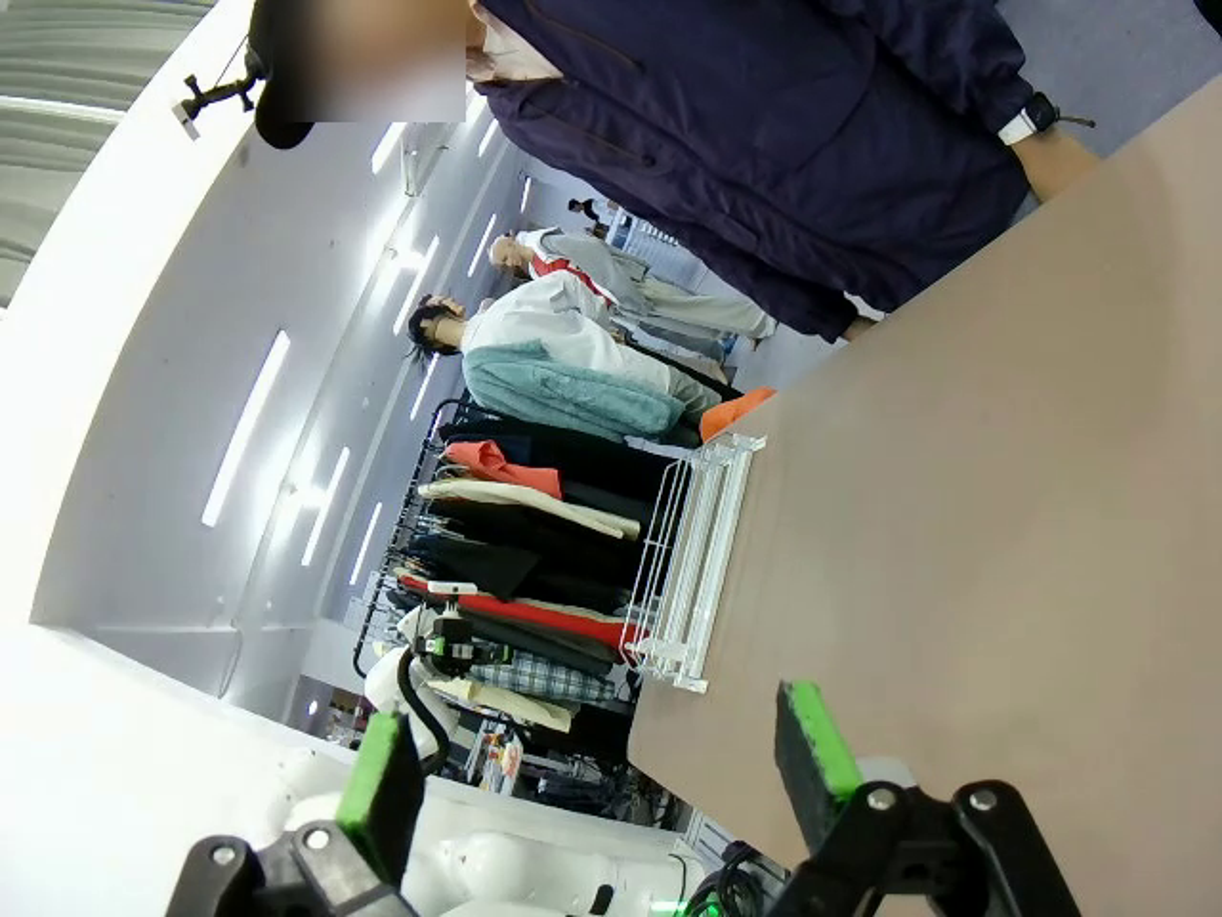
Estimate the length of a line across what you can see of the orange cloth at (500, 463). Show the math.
Real span ≈ 33.3 cm
Opposite edges: (448, 449), (558, 479)
Span in the image = √((558 − 448)² + (479 − 449)²) = 114 px
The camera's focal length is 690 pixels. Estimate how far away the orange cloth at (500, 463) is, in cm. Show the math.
Distance = focal length × real span ÷ span in the image = 690 × 33.3 ÷ 114 = 201.6 cm
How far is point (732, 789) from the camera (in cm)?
72.2
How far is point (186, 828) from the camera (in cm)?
122.8
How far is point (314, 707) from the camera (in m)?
4.65
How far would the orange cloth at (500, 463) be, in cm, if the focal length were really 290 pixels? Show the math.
Distance = focal length × real span ÷ span in the image = 290 × 33.3 ÷ 114 = 84.7 cm
